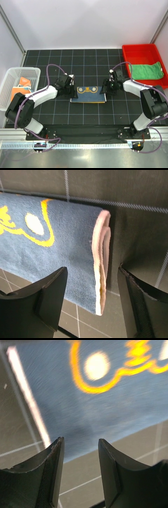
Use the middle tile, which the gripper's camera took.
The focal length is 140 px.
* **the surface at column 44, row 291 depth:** 82 mm
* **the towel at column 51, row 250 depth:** 159 mm
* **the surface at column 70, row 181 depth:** 131 mm
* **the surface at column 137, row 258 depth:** 131 mm
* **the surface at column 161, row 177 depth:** 91 mm
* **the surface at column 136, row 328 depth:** 81 mm
